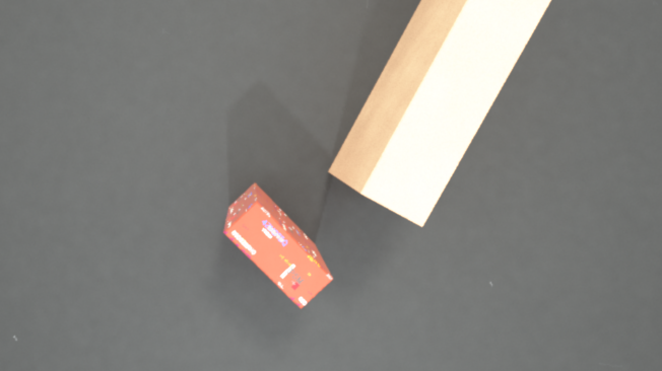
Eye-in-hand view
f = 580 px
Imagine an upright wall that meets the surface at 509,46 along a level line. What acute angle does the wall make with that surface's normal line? 0°.
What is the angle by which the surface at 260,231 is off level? 0°.
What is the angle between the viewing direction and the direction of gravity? 10°.
